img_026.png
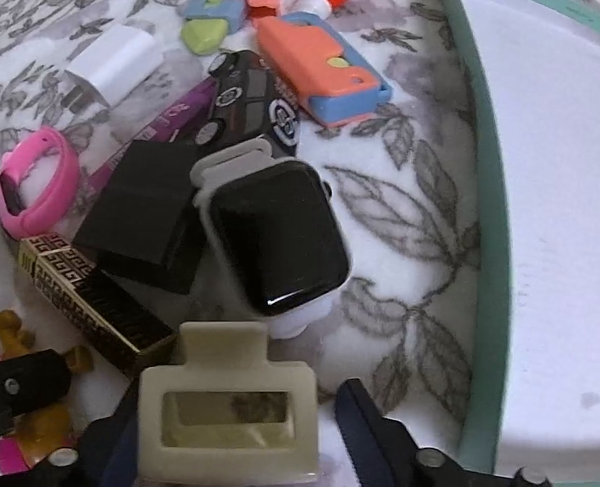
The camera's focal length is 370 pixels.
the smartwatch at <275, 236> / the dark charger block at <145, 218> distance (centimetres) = 5
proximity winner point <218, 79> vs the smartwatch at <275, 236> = smartwatch at <275, 236>
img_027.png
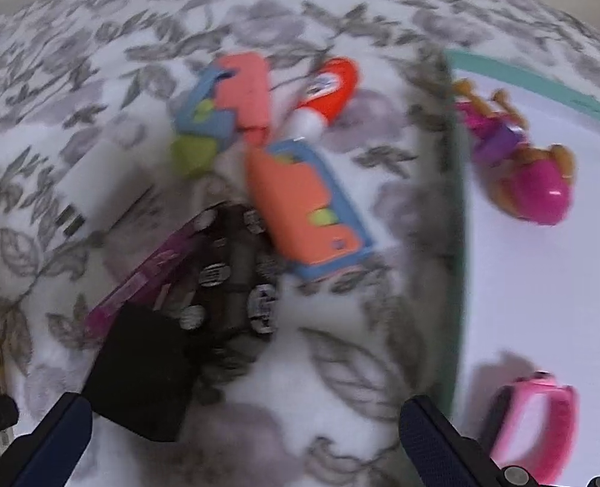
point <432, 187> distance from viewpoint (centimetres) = 19
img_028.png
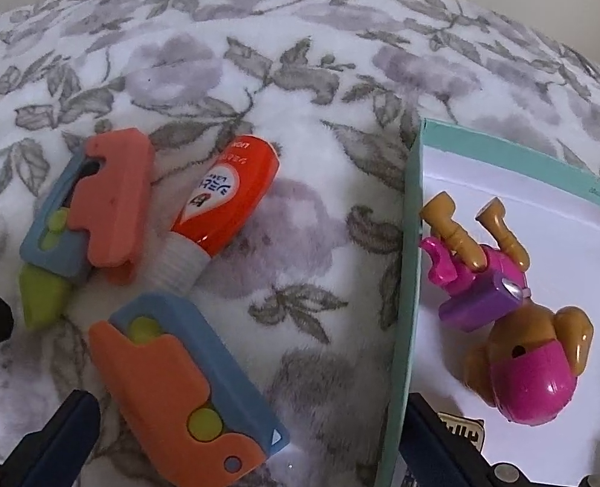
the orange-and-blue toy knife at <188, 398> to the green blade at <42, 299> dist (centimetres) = 8
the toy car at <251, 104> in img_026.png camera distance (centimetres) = 13
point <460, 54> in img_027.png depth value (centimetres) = 20
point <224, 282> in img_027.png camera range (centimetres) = 14
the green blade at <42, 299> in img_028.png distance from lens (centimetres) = 12
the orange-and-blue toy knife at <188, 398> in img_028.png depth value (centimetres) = 10
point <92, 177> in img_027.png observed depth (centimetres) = 18
